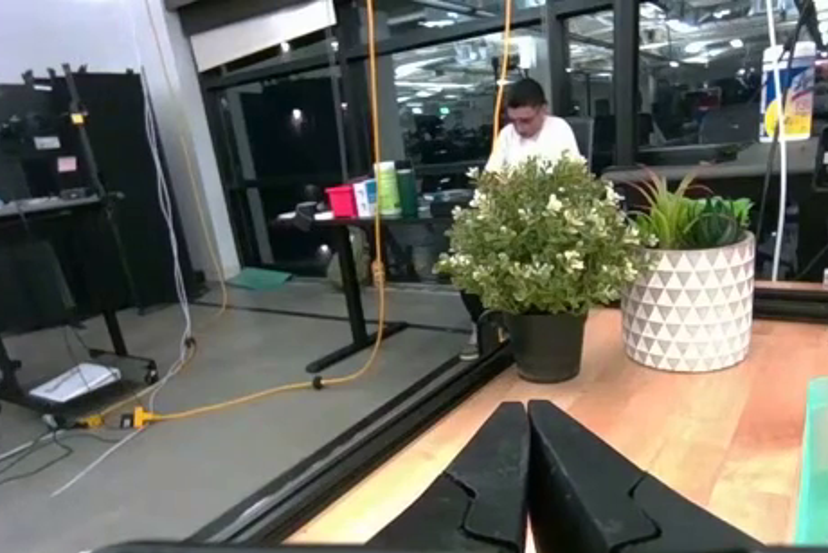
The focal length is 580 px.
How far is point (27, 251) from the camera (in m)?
3.42
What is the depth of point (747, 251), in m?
0.56
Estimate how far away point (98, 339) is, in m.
3.87
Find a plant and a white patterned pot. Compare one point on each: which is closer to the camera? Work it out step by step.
Plant: pixel (542, 235), depth ≈ 51.2 cm
White patterned pot: pixel (686, 303), depth ≈ 56.5 cm
Comparison: 51.2 < 56.5
Answer: plant
